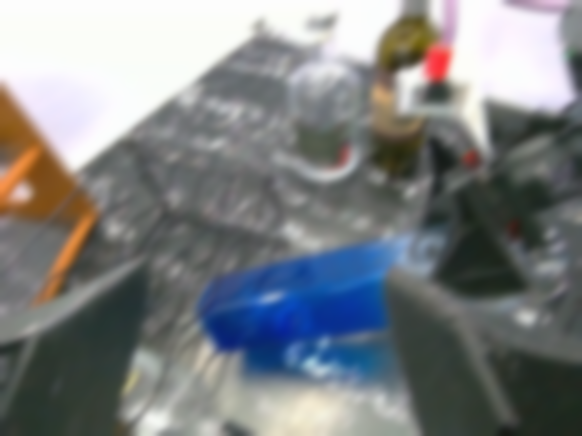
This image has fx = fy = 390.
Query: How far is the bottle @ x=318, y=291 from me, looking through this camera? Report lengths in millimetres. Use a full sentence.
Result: The z-distance from the camera to the bottle @ x=318, y=291 is 335 millimetres.
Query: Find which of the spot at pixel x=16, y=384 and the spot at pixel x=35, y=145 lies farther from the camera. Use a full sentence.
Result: Given the spot at pixel x=16, y=384 and the spot at pixel x=35, y=145, the farther one from the lens is the spot at pixel x=35, y=145.
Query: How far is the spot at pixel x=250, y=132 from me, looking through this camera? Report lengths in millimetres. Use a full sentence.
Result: The estimated depth of the spot at pixel x=250, y=132 from the camera is 675 millimetres.
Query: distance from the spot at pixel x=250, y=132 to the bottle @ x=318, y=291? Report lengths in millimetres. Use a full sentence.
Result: The estimated distance from the bottle @ x=318, y=291 to the spot at pixel x=250, y=132 is 410 millimetres.
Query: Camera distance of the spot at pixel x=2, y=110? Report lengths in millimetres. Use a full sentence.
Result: The range from the camera to the spot at pixel x=2, y=110 is 419 millimetres.
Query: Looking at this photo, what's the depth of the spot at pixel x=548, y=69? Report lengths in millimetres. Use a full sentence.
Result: The scene depth at the spot at pixel x=548, y=69 is 626 millimetres.
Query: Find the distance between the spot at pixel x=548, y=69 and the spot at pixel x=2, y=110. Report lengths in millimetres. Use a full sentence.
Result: From the spot at pixel x=548, y=69 to the spot at pixel x=2, y=110 it is 756 millimetres.
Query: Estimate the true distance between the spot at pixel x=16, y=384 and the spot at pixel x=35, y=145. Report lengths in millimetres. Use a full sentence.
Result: The vector from the spot at pixel x=16, y=384 to the spot at pixel x=35, y=145 has a length of 477 millimetres.
